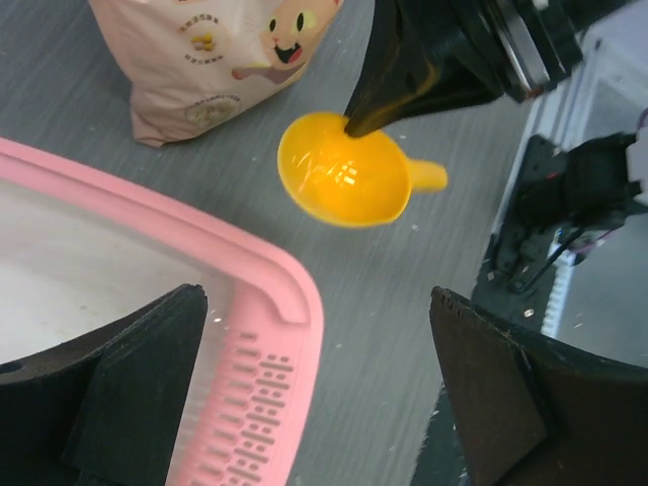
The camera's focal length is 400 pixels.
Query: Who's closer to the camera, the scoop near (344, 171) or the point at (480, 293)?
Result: The scoop near (344, 171) is nearer.
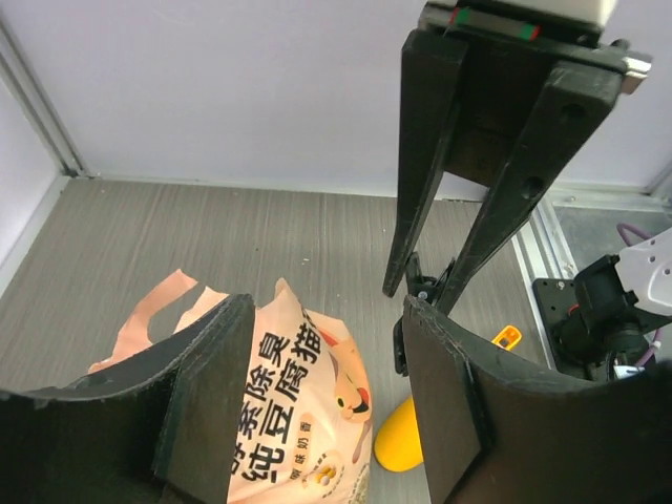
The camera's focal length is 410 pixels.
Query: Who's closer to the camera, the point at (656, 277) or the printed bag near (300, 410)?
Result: The printed bag near (300, 410) is nearer.
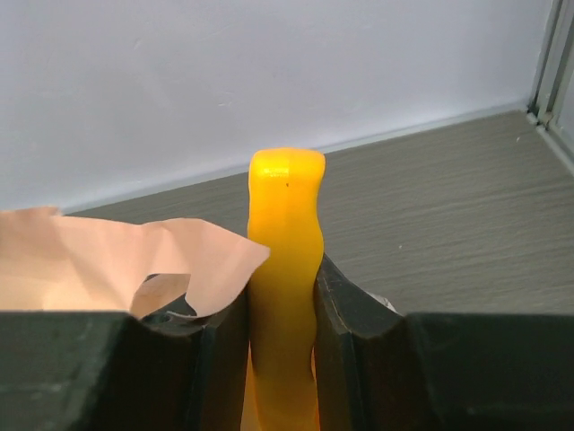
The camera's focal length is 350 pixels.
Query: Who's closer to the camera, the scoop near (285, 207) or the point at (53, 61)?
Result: The scoop near (285, 207) is nearer.
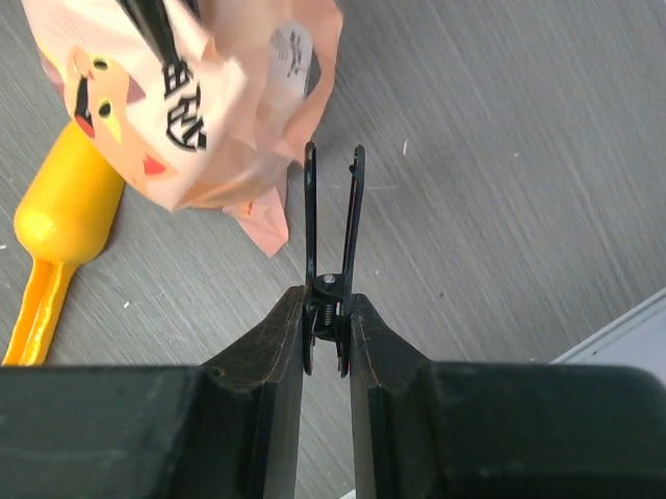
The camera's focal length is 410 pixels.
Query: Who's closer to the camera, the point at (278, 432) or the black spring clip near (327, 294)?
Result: The point at (278, 432) is nearer.
